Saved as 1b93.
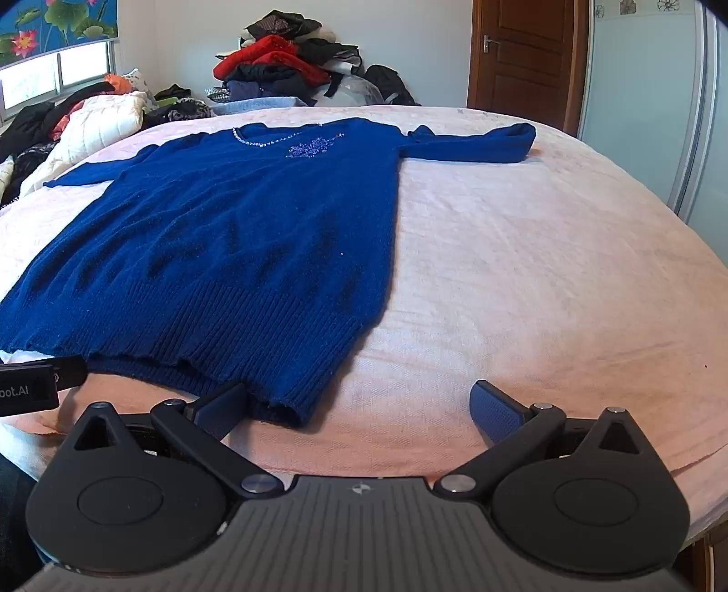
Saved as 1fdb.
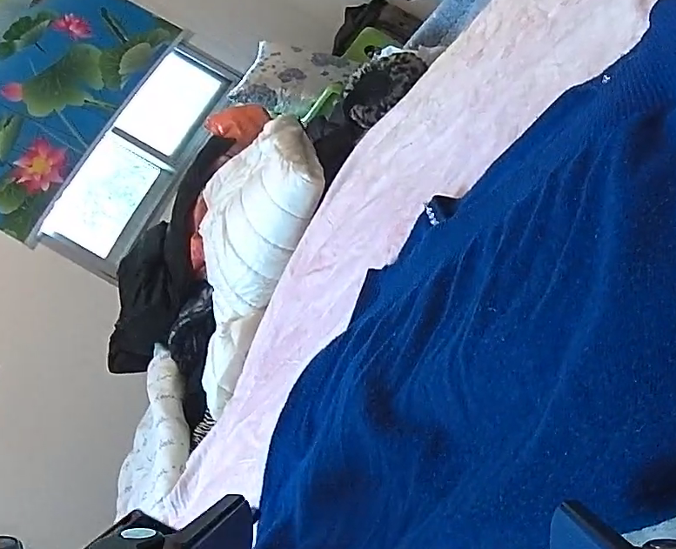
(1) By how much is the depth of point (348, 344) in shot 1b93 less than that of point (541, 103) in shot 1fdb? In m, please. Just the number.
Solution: 0.255
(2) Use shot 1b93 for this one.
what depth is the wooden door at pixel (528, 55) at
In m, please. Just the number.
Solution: 1.708
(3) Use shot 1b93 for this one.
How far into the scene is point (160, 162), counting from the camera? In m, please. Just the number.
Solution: 0.423
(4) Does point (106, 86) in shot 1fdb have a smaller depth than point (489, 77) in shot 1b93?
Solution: No
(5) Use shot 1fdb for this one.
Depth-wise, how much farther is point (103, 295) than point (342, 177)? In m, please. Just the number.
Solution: 1.403
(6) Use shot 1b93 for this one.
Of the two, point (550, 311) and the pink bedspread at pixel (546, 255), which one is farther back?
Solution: pink bedspread at pixel (546, 255)
